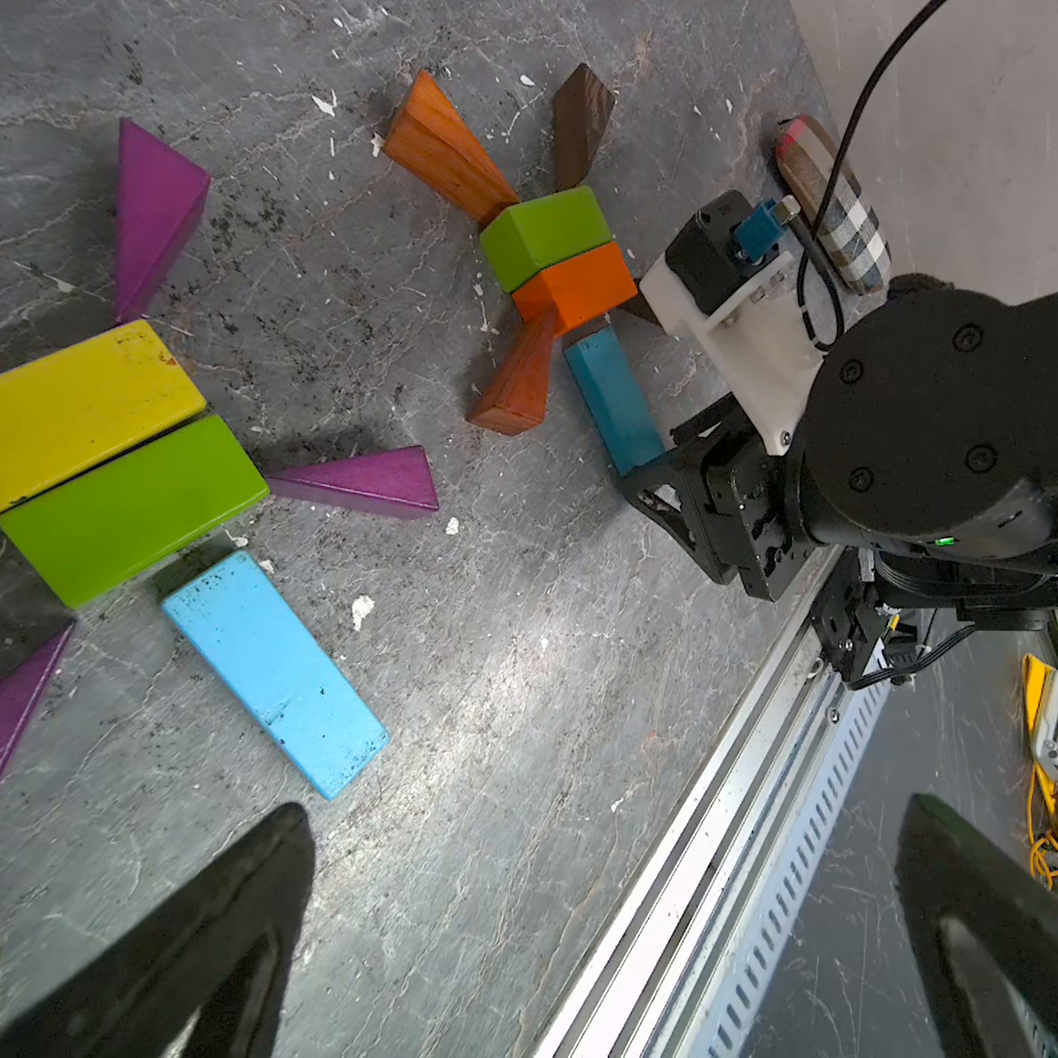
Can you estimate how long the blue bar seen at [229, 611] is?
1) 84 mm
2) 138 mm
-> 1
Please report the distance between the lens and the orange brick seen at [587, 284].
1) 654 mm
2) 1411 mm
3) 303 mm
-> 3
